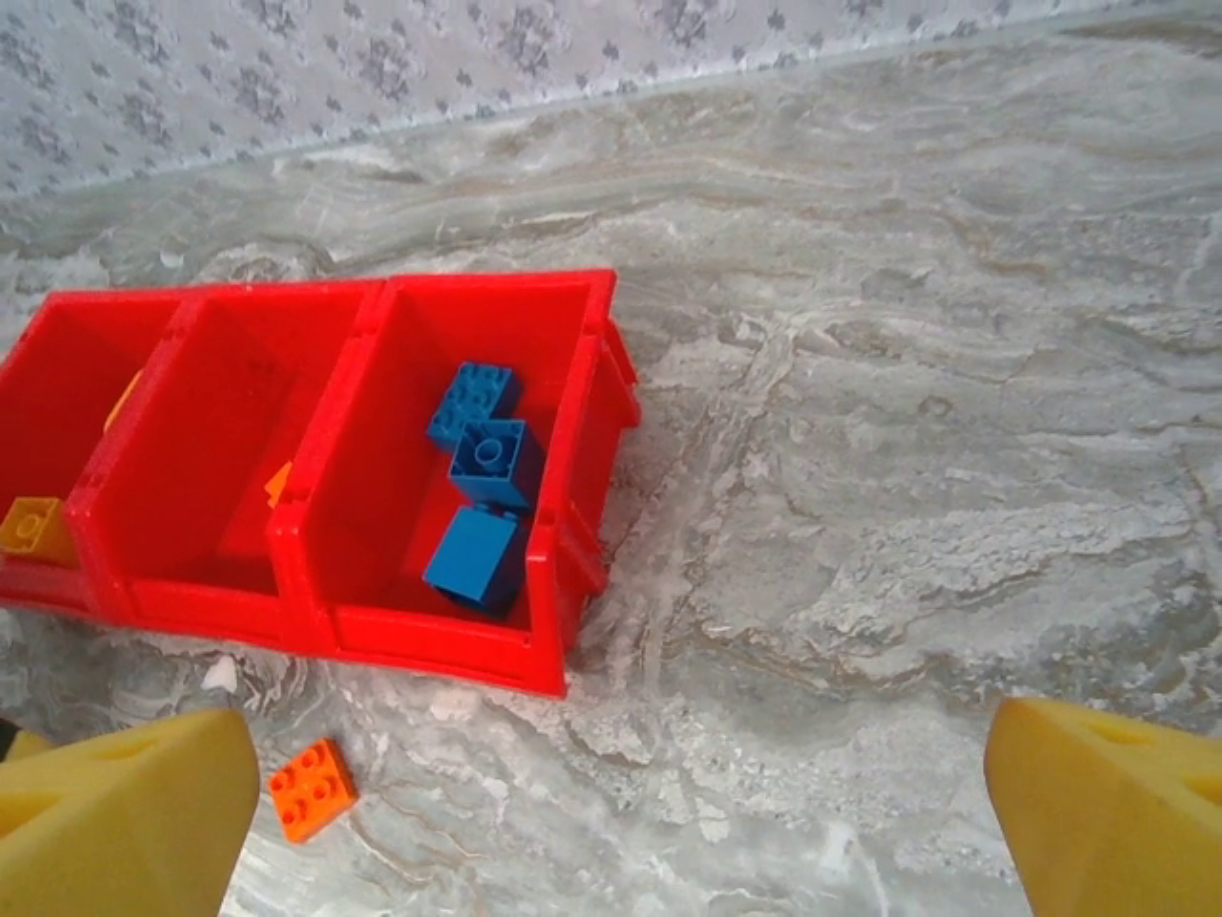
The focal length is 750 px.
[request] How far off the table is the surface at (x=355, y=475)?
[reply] about 61 millimetres
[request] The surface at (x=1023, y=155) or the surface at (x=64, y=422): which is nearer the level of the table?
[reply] the surface at (x=1023, y=155)
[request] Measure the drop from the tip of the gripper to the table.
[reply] about 222 millimetres
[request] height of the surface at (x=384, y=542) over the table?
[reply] about 24 millimetres
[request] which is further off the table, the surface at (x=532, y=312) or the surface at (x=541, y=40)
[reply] the surface at (x=532, y=312)
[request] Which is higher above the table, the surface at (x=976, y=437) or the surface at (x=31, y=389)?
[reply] the surface at (x=31, y=389)
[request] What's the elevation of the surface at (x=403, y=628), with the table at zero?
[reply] about 46 millimetres
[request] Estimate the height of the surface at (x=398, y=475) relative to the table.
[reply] about 31 millimetres
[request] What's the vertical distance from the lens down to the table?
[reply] about 318 millimetres
